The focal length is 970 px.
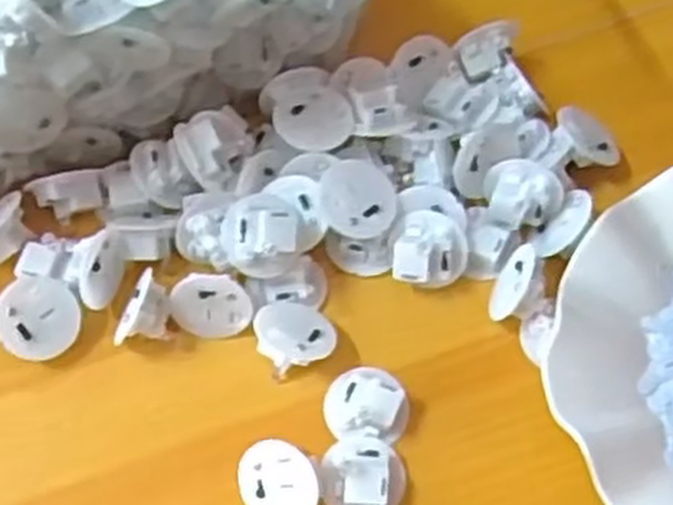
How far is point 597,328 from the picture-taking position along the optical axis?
388mm

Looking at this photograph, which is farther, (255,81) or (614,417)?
(255,81)

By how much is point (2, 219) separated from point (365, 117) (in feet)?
0.515

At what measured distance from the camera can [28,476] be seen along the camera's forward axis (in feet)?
1.195

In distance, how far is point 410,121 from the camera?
413 mm

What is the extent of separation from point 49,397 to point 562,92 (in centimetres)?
26.9

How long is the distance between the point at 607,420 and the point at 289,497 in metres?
0.126

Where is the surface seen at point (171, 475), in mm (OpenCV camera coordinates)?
(-64, 87, 370)

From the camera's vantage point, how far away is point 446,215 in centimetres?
40.0

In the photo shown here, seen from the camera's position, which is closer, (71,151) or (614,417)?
(614,417)

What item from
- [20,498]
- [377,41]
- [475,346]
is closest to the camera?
[20,498]

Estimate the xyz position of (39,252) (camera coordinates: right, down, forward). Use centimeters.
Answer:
(-12.2, 0.0, 39.5)

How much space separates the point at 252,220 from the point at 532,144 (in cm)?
12.9

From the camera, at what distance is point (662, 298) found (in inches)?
15.94

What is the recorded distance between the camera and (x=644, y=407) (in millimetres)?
384

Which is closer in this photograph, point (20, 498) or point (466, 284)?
point (20, 498)

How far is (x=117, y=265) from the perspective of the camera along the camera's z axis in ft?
1.313

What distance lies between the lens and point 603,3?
19.03 inches

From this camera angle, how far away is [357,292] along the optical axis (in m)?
0.408

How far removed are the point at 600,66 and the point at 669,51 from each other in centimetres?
3.7

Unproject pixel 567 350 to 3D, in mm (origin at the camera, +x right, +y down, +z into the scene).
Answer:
(89, 38, 377)

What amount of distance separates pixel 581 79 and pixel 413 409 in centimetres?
18.2

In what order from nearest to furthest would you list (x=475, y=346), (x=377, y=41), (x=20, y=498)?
(x=20, y=498)
(x=475, y=346)
(x=377, y=41)
